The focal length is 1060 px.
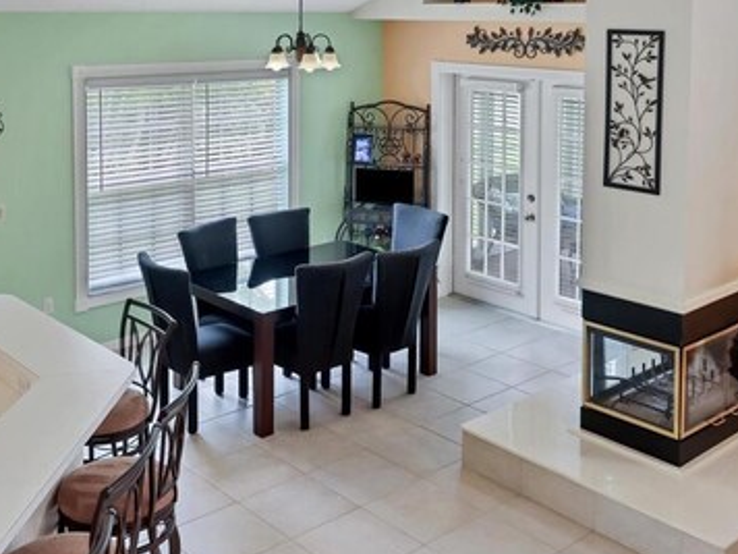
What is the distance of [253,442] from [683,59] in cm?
299

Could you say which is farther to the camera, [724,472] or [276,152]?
[276,152]

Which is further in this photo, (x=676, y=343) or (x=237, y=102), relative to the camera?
(x=237, y=102)

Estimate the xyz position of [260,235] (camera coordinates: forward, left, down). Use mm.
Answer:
(7094, 731, -278)

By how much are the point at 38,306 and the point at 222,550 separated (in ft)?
9.53

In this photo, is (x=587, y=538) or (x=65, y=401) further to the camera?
(x=587, y=538)

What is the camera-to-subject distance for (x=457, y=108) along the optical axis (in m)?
8.34

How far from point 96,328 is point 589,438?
360 cm

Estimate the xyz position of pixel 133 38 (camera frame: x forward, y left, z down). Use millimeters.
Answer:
(7108, 1593, -1614)

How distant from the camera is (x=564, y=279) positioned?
25.8 ft

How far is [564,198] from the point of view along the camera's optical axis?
7.73 metres

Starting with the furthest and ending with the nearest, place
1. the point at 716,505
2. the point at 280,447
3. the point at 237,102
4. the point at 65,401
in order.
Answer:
the point at 237,102 > the point at 280,447 > the point at 716,505 > the point at 65,401

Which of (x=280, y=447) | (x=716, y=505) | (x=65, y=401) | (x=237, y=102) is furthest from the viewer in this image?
(x=237, y=102)

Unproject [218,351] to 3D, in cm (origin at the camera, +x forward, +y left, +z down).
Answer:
(598, 85, 42)

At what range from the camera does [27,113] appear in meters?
6.70

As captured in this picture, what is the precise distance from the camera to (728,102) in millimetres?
4965

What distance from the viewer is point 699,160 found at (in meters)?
4.83

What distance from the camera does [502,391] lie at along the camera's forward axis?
6.61 meters

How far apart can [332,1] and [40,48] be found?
2273 millimetres

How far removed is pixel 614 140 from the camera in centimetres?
504

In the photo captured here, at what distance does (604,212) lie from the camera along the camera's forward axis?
5.12 metres

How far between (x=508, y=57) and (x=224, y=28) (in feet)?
6.79

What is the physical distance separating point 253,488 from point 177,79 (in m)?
3.29
